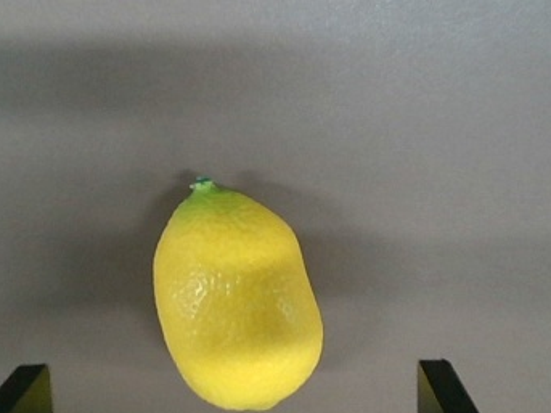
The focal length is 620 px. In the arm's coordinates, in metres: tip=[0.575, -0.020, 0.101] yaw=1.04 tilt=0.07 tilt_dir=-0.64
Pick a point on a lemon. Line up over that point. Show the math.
Lemon: pixel (235, 301)
Where the gripper would land: (245, 280)
Error right in the image ~ -0.005 m
Error up in the image ~ -0.006 m
Image right, in the arm's axes = (cos(yaw), sin(yaw)) = (cos(1.04), sin(1.04)) = (0.506, 0.862)
Image up, in the arm's axes = (-sin(yaw), cos(yaw)) = (-0.862, 0.506)
Move = error right * image right + error up * image up = -0.005 * (0.506, 0.862) + (-0.006) * (-0.862, 0.506) = (0.003, -0.007) m
Goal = tip + move = (0.575, -0.020) + (0.003, -0.007) = (0.578, -0.027) m
Distance to move = sqrt(0.003**2 + (-0.007)**2) = 0.008 m
Lined up before moving (within 0.02 m)? 0.008 < 0.02, so yes
